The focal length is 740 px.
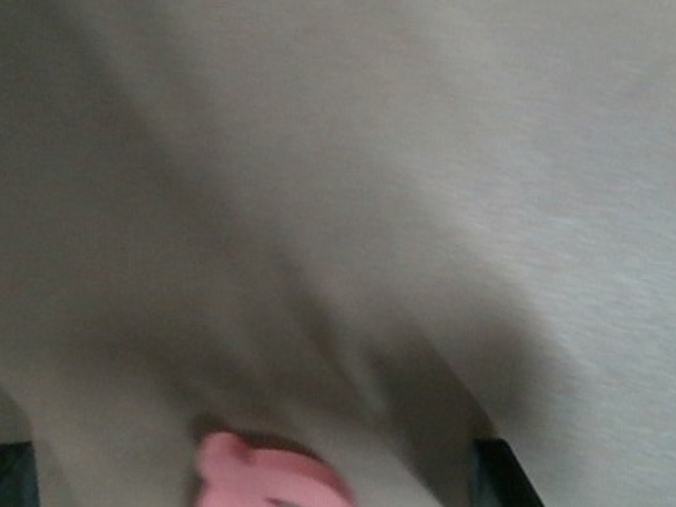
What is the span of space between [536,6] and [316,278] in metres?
0.064

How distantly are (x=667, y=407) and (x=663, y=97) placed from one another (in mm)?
60

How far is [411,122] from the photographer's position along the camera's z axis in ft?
0.443

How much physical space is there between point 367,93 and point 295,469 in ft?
0.241

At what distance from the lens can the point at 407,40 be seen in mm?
131

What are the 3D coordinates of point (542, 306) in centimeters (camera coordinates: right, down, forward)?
(3.9, 1.0, 14.4)

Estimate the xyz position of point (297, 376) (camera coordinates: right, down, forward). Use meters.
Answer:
(-0.008, 0.024, 0.147)

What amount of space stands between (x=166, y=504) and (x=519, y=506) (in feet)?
0.234

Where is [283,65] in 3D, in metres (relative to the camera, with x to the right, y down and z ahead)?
(-0.010, -0.035, 0.132)

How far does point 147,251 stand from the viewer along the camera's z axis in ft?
0.462

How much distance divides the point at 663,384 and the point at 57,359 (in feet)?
0.390

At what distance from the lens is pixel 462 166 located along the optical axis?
137mm

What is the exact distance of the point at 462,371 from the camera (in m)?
0.147

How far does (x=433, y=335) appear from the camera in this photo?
145 mm

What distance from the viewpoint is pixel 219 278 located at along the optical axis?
0.142 meters

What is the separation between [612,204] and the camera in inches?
5.47

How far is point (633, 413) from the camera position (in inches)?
5.87

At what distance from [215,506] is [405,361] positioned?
0.047 meters
